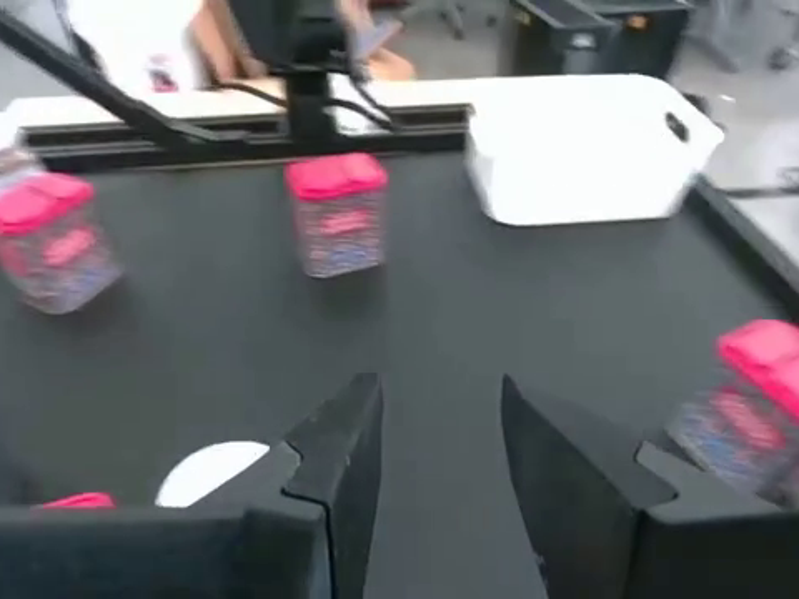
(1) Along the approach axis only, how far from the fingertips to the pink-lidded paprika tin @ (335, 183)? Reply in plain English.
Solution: Depth-wise, along the approach, the pink-lidded paprika tin @ (335, 183) lies in front of the fingers by 30.0 centimeters.
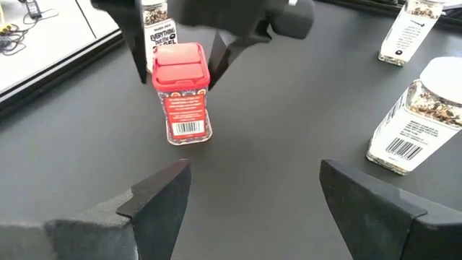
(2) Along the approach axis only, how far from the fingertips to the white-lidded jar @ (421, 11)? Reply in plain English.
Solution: Depth-wise, along the approach, the white-lidded jar @ (421, 11) lies in front of the fingers by 25.5 centimeters.
